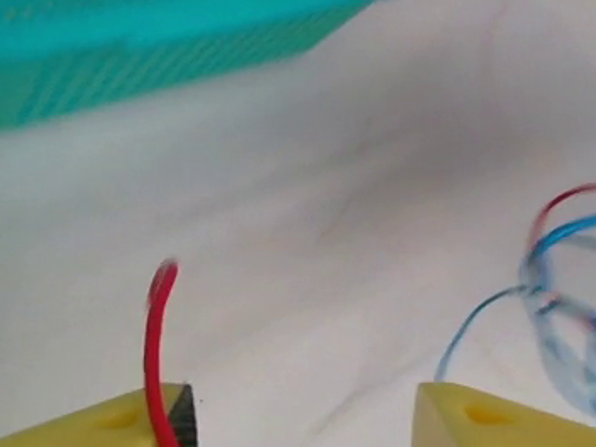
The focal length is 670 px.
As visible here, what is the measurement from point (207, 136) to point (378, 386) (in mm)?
141

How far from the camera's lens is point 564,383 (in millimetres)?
348

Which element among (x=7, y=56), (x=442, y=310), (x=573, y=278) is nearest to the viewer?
(x=7, y=56)

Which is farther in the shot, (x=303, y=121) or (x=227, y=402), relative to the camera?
(x=303, y=121)

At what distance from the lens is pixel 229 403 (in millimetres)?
269

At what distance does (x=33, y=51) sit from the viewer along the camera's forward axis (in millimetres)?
182

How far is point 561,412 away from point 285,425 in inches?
5.90

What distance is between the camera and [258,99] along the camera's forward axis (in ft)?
1.138

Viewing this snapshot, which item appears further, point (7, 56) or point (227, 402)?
point (227, 402)

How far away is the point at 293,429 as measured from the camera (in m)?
0.276

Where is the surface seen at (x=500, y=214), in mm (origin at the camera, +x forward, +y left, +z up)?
(385, -117, 6)

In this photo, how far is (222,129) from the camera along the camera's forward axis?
0.328 meters

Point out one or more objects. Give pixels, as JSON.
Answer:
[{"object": "single red wire", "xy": [154, 349]}]

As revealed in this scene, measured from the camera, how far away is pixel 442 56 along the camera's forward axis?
0.432 meters

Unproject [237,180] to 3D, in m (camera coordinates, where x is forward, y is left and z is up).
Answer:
(0.318, 0.029, 0.021)

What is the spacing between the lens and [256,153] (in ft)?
1.083

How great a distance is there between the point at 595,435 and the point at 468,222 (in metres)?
0.303

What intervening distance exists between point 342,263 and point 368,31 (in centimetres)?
16.6
